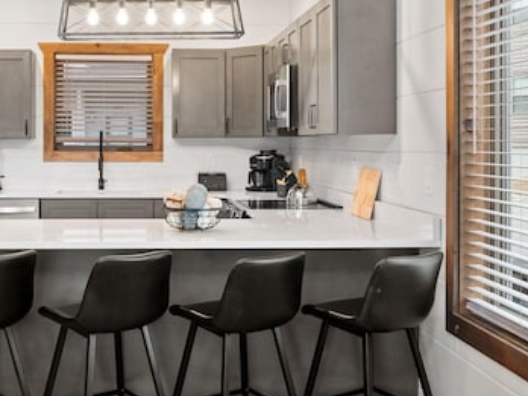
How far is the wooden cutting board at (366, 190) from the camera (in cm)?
406.2
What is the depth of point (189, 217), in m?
3.277
